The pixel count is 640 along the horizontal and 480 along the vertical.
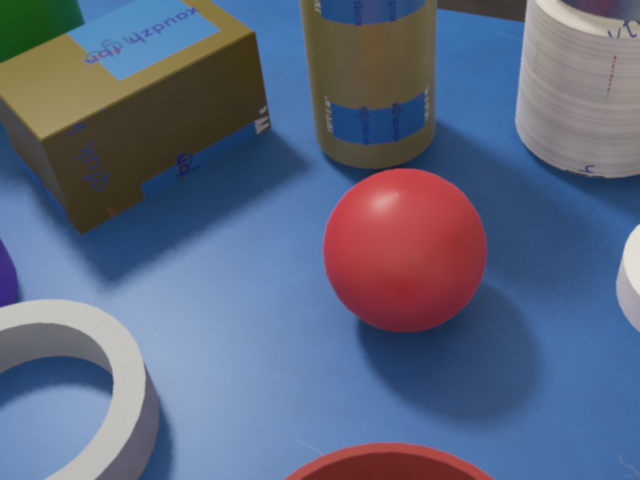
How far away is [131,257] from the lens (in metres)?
0.411

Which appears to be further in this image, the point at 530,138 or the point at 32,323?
the point at 530,138

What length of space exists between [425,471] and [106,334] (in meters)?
0.162

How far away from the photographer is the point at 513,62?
48.7cm

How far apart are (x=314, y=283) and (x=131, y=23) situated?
16.5cm

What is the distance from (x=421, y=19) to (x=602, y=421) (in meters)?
0.184

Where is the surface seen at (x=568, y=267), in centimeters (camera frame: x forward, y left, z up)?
(38.4, -11.1, -1.2)

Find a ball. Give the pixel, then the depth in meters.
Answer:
(404,250), 0.321 meters

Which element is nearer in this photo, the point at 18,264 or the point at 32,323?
the point at 32,323

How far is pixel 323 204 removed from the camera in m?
0.424

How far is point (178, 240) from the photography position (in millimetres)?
416

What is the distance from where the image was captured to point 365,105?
0.400 m

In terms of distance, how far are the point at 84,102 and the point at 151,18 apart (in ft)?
0.226

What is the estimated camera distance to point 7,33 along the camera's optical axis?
0.453 metres

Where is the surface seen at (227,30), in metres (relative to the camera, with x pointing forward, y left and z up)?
(0.423, 0.045, 0.103)

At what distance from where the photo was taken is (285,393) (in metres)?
0.352

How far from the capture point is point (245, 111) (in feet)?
1.466

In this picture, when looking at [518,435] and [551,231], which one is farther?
[551,231]
